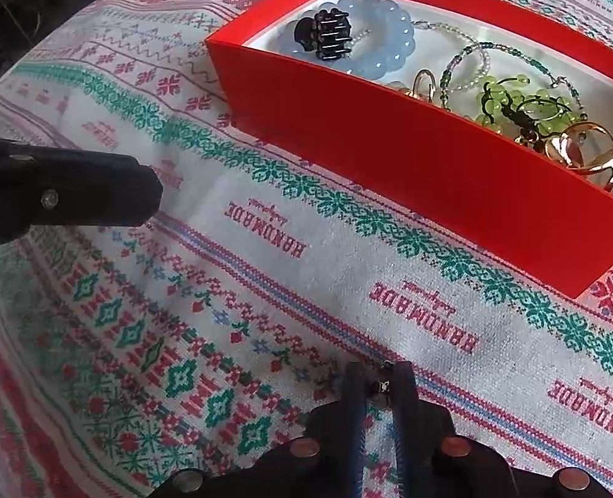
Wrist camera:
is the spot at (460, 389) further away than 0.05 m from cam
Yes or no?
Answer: yes
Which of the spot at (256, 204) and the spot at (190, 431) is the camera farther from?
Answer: spot at (256, 204)
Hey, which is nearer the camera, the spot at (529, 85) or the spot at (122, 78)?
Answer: spot at (529, 85)
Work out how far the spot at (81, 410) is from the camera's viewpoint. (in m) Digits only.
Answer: 0.12
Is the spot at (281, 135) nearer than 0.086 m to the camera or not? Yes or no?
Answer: no
